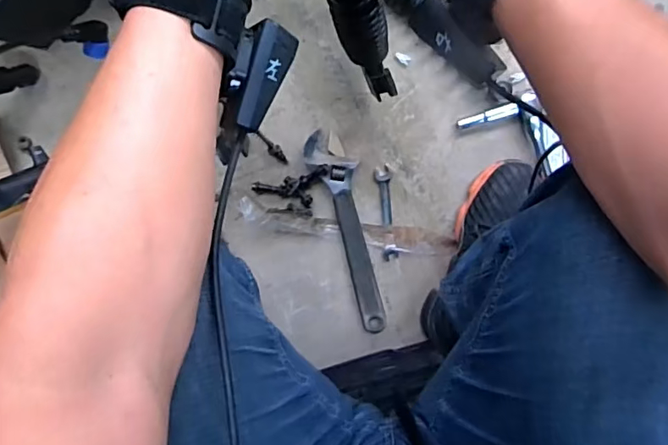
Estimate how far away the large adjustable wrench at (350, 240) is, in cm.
72.4
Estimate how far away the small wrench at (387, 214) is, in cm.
72.2
